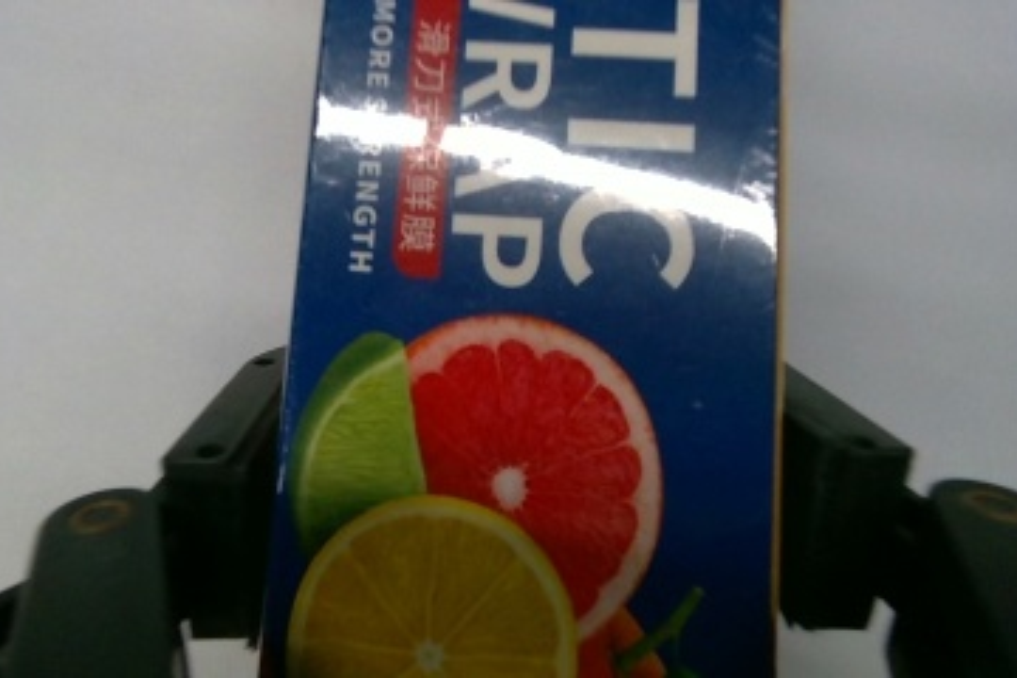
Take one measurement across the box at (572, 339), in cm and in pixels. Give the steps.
True size ≈ 4.7 cm
Edges: (292, 339), (775, 339)
Size in pixels = 775 − 292 = 483 px
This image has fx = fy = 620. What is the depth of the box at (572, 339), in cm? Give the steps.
Distance from the camera = focal length × true size / size in pixels = 620 × 4.7 / 483 = 6.0 cm
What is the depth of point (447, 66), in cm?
6.7
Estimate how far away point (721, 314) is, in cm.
6.3
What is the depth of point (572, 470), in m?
0.06
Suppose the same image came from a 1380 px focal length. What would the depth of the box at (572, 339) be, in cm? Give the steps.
Distance from the camera = focal length × true size / size in pixels = 1380 × 4.7 / 483 = 13.4 cm
